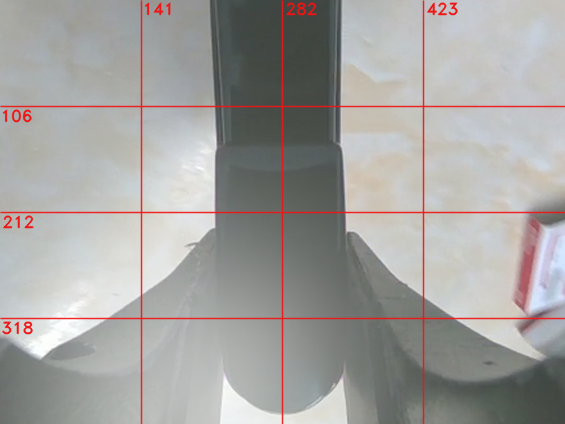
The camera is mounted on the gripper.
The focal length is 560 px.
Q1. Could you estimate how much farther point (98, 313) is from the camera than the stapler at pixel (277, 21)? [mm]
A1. about 153 millimetres

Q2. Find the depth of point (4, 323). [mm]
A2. about 246 millimetres

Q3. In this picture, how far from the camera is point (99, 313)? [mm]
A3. about 256 millimetres

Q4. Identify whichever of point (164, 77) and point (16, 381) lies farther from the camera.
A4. point (164, 77)

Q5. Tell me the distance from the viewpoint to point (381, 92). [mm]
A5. about 228 millimetres

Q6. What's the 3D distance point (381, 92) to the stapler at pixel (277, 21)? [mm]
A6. about 132 millimetres

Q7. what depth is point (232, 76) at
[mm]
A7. about 107 millimetres

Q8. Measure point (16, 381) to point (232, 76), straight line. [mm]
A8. about 78 millimetres

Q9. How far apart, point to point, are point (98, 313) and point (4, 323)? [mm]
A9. about 39 millimetres

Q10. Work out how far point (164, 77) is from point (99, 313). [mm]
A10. about 118 millimetres

